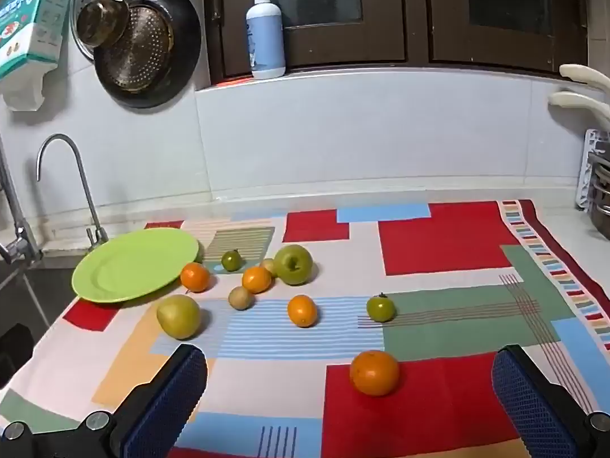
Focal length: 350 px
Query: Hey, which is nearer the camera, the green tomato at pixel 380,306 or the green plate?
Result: The green tomato
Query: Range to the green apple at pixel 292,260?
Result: Approximately 16.2 inches
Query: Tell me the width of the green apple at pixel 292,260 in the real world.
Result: Approximately 1.8 inches
